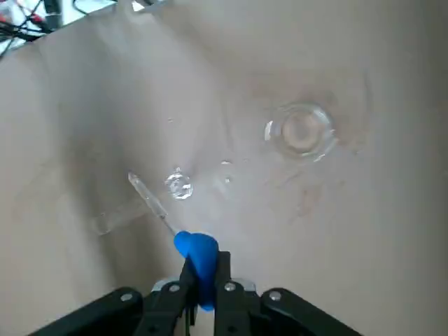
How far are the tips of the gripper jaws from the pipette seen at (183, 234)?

Looks like 24 mm.

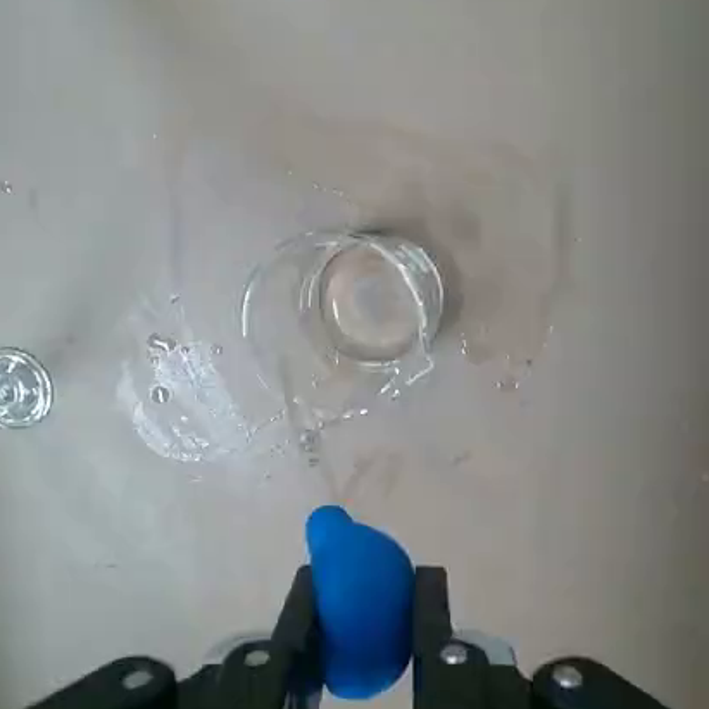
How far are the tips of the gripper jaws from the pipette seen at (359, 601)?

Looks like 26 mm.

